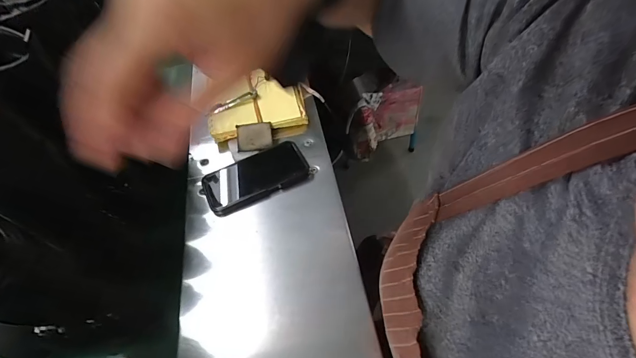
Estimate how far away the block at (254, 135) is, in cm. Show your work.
Edges: (236, 137), (272, 137)
True size across the line of sight ≈ 6.3 cm
Apparent size = 272 − 236 = 36 px
Focal length ≈ 340 px
Distance from the camera = focal length × true size / apparent size = 340 × 6.3 / 36 = 59.5 cm
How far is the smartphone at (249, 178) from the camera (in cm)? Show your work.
Edges: (206, 200), (305, 158)
True size across the line of sight ≈ 17.7 cm
Apparent size = √((305 − 206)² + (200 − 158)²) = 108 px
Distance from the camera = focal length × true size / apparent size = 340 × 17.7 / 108 = 55.7 cm
